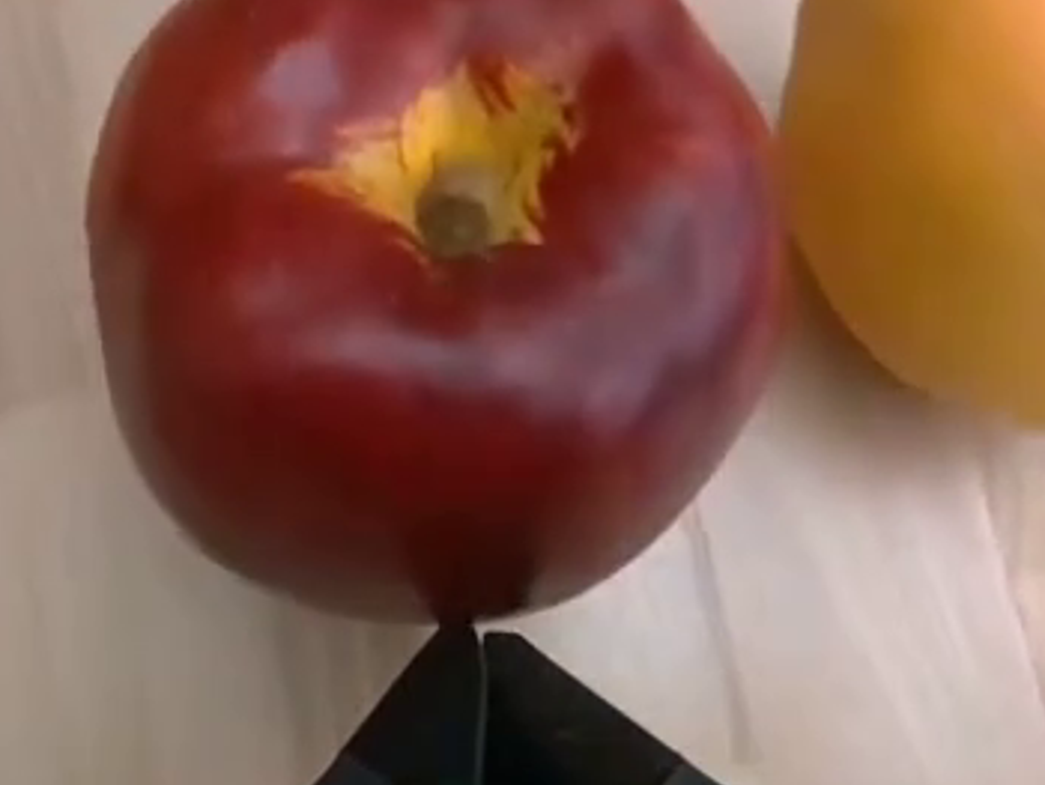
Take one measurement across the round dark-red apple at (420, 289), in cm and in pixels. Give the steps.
True size ≈ 6.8 cm
Endpoints: (97, 289), (780, 289)
Size in the image = 780 - 97 = 683 px
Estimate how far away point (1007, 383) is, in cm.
12.5
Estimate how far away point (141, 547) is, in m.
0.160
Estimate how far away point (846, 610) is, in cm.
15.4
